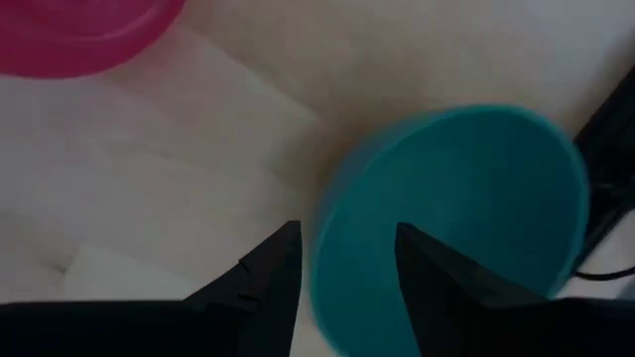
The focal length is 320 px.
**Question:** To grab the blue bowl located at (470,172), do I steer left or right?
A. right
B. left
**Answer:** A

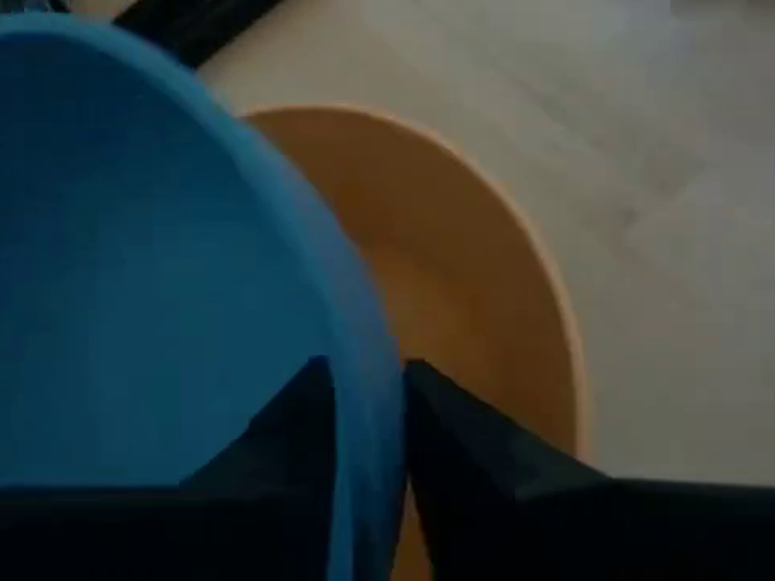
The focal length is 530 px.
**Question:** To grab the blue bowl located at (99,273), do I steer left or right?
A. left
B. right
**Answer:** A

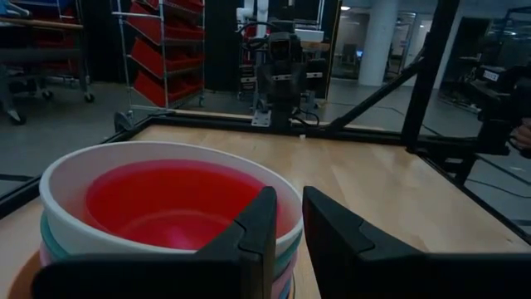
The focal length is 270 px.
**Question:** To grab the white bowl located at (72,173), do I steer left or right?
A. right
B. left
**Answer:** B

